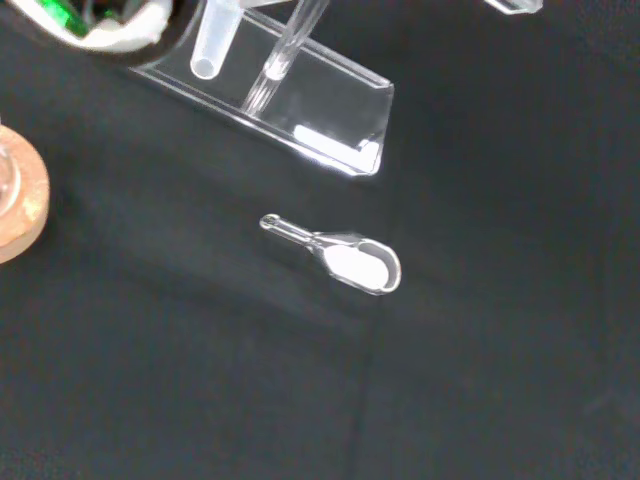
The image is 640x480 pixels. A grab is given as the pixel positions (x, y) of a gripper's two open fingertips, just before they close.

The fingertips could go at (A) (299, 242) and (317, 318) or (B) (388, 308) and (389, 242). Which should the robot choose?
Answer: B

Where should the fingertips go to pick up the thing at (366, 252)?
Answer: [[303, 266], [313, 222]]

